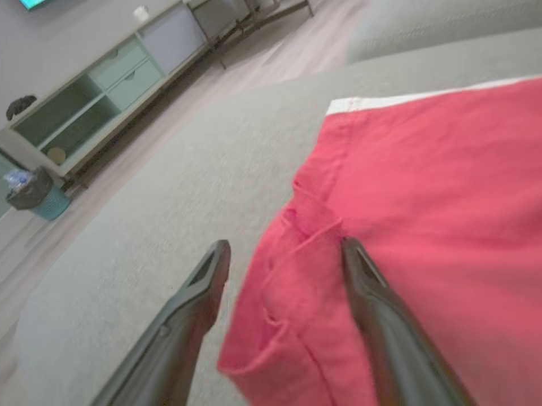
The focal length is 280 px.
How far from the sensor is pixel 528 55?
18.3 centimetres

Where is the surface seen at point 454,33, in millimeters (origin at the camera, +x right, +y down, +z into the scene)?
(247, -228, 374)

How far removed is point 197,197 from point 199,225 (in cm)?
4.4

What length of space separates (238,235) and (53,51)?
2.314 meters

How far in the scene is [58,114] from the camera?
178.0 cm

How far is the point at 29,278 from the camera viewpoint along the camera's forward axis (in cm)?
129.5

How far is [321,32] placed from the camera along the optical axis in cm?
167.7

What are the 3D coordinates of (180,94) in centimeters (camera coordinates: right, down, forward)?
(-69.9, -84.2, 226.0)

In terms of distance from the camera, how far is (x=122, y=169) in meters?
1.698

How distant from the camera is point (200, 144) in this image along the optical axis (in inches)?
14.14

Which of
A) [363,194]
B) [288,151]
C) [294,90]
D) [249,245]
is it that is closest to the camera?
[363,194]

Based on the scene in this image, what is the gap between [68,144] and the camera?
182.3 cm

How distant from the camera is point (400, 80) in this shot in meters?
0.237

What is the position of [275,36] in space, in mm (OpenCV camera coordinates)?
(33, -1212, 2112)

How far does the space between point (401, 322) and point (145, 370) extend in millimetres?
62

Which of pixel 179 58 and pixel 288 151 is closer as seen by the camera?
pixel 288 151

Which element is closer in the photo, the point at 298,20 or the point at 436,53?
the point at 436,53

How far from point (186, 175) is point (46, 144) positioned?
6.056 feet

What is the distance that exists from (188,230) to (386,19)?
1.478 ft

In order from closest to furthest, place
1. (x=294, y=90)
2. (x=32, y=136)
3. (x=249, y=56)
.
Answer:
(x=294, y=90)
(x=32, y=136)
(x=249, y=56)

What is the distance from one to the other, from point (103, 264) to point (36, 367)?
108mm

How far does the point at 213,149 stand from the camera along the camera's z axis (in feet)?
1.065

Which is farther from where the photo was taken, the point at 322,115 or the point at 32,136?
the point at 32,136
